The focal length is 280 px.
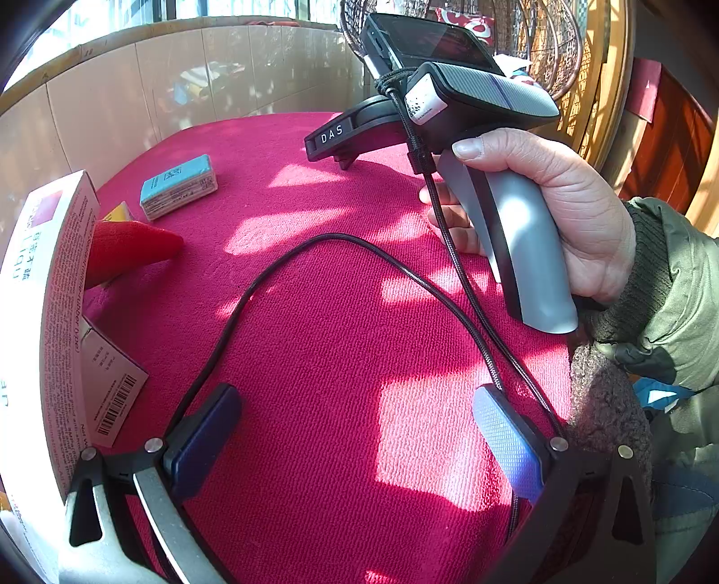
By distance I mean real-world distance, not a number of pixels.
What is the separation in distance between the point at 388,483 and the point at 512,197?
131 millimetres

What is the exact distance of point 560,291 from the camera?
0.305 ft

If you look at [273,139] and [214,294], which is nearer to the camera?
[214,294]

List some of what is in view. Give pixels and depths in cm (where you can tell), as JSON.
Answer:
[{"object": "black cable", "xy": [308, 243]}, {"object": "barcode", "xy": [115, 411]}, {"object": "light blue box", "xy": [175, 181], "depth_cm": 19.0}, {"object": "tall white carton", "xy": [40, 324]}]

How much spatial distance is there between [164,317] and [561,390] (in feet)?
0.755

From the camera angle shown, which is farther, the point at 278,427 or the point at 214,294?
the point at 214,294

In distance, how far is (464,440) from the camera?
104 mm

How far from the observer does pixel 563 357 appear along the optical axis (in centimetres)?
12.3

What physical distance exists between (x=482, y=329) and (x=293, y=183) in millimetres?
191

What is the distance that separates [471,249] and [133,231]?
0.709 ft

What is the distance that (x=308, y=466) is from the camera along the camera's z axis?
3.90 inches

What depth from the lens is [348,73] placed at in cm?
123.3

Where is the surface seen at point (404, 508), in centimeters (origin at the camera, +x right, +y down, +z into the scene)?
(1.9, 8.2, 8.8)

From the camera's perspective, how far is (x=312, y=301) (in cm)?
14.8

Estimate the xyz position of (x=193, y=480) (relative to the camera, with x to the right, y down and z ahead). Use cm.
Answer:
(-5.0, 5.4, 6.1)

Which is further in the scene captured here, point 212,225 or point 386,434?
point 212,225

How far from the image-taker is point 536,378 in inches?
4.68

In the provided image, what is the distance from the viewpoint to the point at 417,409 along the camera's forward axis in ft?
0.374
